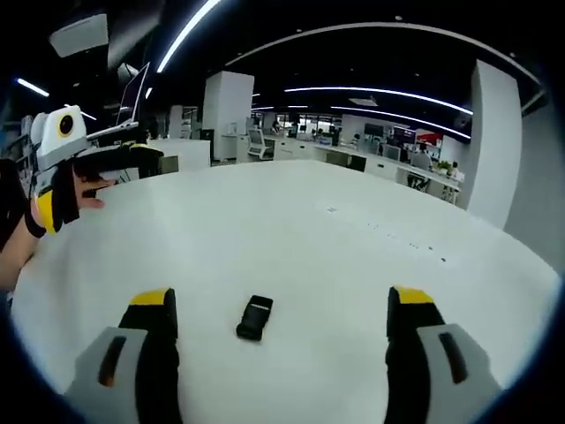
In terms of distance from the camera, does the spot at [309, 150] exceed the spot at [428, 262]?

yes

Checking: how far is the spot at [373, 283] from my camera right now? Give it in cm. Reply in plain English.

Approximately 17.8cm.

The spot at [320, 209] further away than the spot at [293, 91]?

no

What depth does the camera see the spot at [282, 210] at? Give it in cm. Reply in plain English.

I'd say 33.7cm.

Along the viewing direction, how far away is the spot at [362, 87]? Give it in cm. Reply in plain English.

Somewhere near 365.6cm.

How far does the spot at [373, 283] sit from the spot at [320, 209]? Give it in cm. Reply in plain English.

Estimated: 19.7cm.

